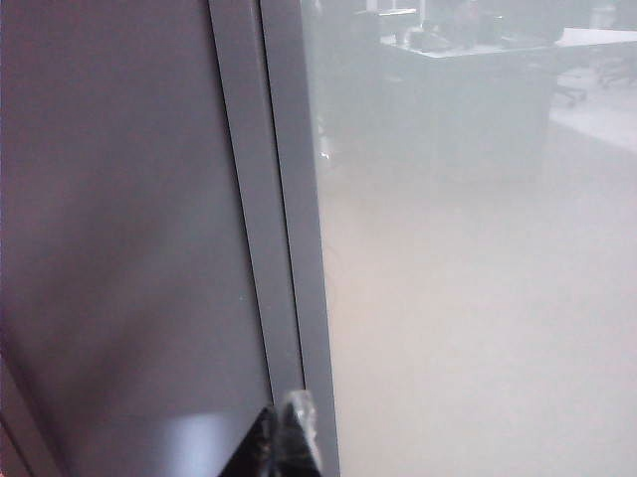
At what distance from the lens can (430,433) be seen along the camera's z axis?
47.0 centimetres

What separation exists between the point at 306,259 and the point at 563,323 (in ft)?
0.817

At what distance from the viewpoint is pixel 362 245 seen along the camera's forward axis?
37.2cm

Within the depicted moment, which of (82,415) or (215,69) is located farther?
(82,415)

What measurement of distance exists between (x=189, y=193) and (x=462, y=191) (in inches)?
8.15

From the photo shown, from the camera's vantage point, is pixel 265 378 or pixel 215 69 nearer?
pixel 215 69

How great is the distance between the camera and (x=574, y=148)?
34.4 centimetres

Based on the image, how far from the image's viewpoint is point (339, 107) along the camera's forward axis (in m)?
0.324

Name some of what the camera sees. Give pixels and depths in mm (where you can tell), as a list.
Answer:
- grey metal post (280, 229): 332 mm
- dark panel (120, 220): 325 mm
- glass (468, 51)

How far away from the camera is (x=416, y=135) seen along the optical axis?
13.20 inches

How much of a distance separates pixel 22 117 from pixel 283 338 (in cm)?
24.0

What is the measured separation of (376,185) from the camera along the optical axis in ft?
1.149

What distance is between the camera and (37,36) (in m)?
0.271

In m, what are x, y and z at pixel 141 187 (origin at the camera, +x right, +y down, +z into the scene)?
(-0.127, -0.035, 0.316)

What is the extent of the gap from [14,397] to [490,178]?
428 mm

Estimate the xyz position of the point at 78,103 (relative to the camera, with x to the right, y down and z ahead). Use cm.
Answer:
(-15.7, -8.5, 28.9)

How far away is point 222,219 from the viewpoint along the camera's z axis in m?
0.330
